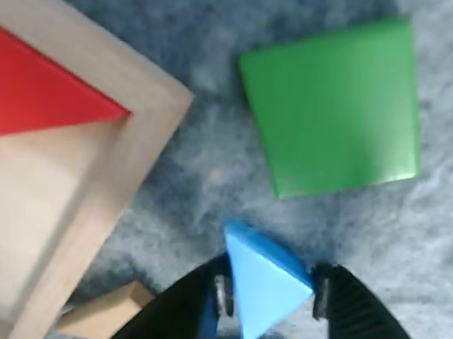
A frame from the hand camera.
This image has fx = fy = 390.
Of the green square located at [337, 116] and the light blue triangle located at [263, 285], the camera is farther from the light blue triangle.
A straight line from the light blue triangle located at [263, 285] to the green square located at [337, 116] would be 5.1cm long.
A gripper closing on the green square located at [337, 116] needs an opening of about 3.5cm.
